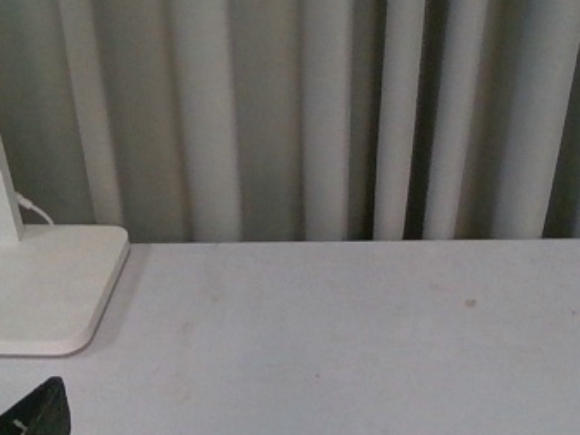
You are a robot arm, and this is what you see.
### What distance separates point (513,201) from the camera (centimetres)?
58.9 cm from the camera.

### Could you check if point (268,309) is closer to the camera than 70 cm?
yep

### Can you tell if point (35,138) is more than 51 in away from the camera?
nope

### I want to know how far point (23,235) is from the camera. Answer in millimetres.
Estimated at 574 mm.

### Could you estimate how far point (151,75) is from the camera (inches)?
The depth is 22.9 in.

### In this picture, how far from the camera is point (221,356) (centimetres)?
It's 46.4 cm away.

